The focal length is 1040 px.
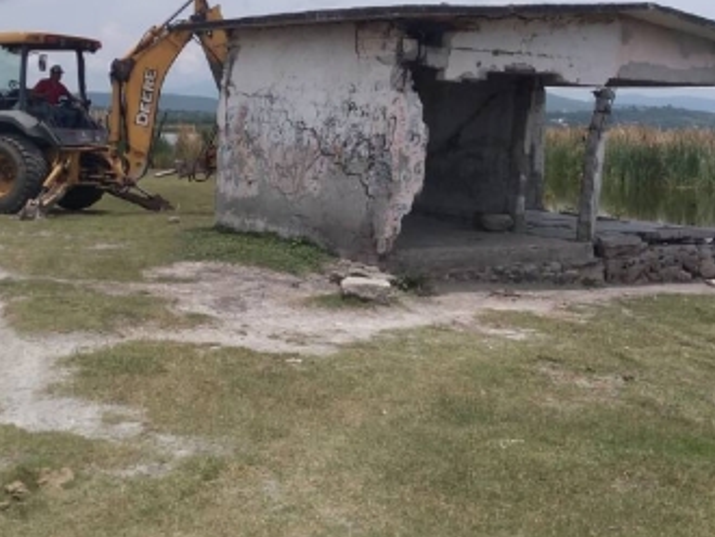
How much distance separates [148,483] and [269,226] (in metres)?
6.58

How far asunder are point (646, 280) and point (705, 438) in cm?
609

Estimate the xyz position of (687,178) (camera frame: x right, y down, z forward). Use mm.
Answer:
(7949, -2177, 25172)

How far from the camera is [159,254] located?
34.9ft

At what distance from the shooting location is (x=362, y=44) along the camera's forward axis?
10.3 meters

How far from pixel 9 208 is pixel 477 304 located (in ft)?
22.8

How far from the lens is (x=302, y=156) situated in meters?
10.9

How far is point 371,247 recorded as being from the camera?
1020 cm

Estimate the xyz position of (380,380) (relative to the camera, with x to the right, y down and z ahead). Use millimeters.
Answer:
(147, 720, 6890)

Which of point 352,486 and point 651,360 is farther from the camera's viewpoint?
point 651,360

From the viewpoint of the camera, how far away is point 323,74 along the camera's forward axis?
1070cm

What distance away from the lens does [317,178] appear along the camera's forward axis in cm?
1078

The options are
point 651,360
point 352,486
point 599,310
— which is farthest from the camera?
point 599,310

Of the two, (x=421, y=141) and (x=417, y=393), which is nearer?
(x=417, y=393)

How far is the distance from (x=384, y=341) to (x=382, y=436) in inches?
87.1

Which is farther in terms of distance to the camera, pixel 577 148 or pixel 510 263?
pixel 577 148

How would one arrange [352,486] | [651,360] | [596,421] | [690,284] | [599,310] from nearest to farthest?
[352,486] < [596,421] < [651,360] < [599,310] < [690,284]

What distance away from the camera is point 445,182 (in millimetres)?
13960

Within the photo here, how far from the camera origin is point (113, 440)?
18.2 feet

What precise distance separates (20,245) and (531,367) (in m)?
5.97

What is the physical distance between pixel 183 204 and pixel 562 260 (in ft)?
22.9

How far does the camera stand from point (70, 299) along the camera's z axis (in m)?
8.36

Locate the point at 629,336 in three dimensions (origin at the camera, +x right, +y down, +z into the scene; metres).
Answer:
(2.26, 0.56, 8.82)
